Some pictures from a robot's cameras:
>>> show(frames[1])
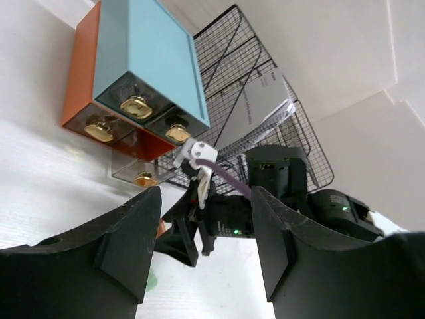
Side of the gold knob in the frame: left.
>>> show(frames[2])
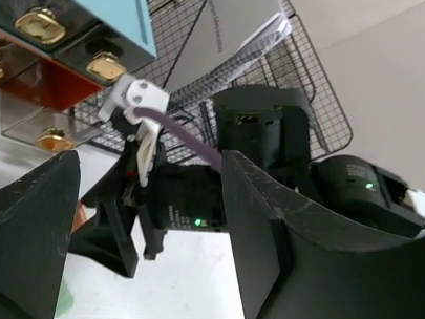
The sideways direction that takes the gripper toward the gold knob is left.
